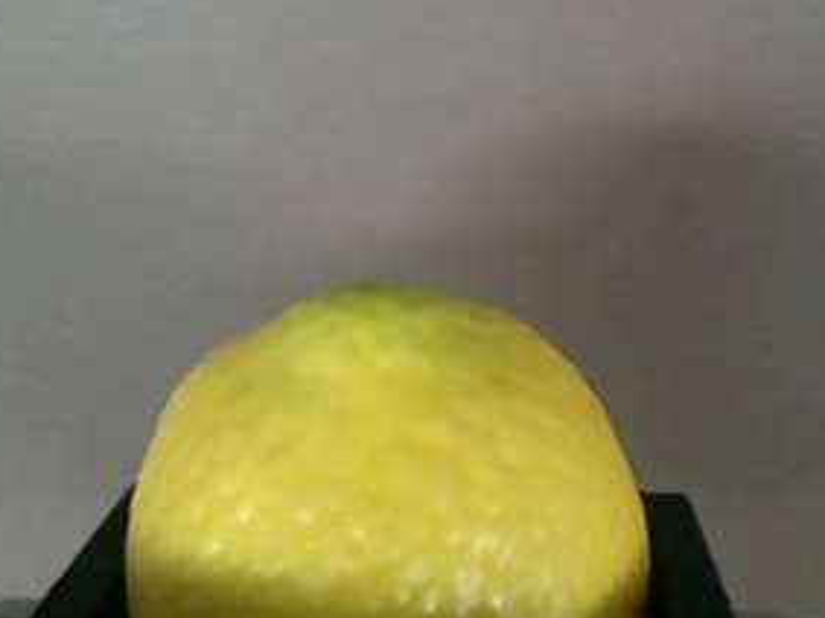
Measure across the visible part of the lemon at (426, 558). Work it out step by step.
Physical span ≈ 5.6 cm
Edges: (129, 558), (645, 558)
Span in pixels = 645 - 129 = 516 px
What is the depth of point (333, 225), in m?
0.247
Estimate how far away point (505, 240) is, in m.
0.247
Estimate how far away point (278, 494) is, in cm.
11.2
